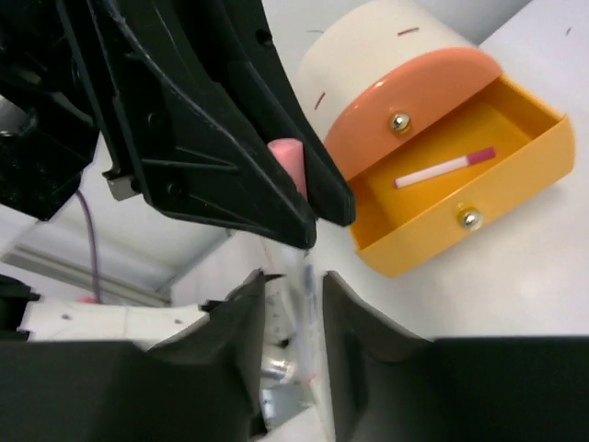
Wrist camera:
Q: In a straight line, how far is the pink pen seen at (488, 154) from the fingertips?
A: The distance from the fingertips to the pink pen seen at (488, 154) is 13.7 in.
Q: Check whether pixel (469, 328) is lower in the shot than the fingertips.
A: Yes.
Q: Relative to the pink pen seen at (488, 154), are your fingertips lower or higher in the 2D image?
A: In the 2D image, the fingertips appear lower than the pink pen seen at (488, 154).
